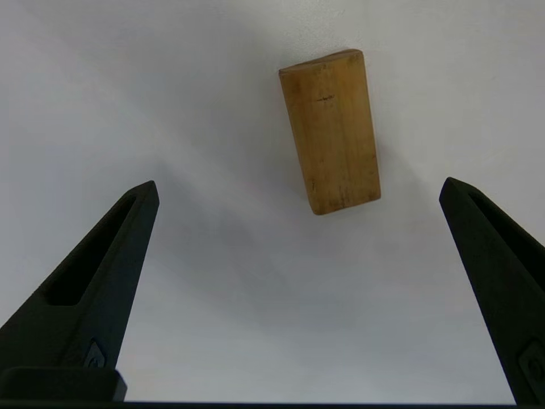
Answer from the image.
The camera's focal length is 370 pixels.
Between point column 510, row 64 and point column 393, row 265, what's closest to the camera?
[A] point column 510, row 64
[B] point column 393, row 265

A

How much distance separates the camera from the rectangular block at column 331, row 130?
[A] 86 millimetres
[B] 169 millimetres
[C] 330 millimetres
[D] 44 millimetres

B

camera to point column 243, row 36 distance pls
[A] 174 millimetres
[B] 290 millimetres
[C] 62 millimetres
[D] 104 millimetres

A

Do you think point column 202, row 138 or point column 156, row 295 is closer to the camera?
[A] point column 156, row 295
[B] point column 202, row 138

B

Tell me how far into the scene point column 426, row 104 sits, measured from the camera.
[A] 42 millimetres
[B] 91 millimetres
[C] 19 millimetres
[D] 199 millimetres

D

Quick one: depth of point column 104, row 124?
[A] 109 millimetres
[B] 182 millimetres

B

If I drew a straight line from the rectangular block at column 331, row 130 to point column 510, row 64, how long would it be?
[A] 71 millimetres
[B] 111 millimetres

B

